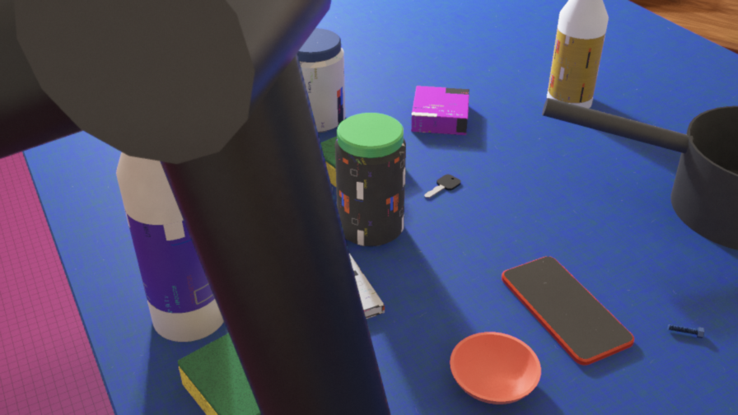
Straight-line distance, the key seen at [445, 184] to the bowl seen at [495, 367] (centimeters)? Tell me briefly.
About 30.1 centimeters apart.
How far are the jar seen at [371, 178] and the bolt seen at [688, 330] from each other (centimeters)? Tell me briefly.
approx 35.5 centimeters
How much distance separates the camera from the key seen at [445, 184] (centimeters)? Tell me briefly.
Roughly 98.6 centimeters.
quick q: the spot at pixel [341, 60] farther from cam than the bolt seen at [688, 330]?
Yes
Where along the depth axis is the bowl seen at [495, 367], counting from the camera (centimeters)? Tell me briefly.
Close to 74.8 centimeters.
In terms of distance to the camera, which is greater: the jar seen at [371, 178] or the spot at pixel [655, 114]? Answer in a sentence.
The spot at pixel [655, 114] is more distant.
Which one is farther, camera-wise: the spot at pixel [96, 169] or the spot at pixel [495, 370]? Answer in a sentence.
The spot at pixel [96, 169] is further.
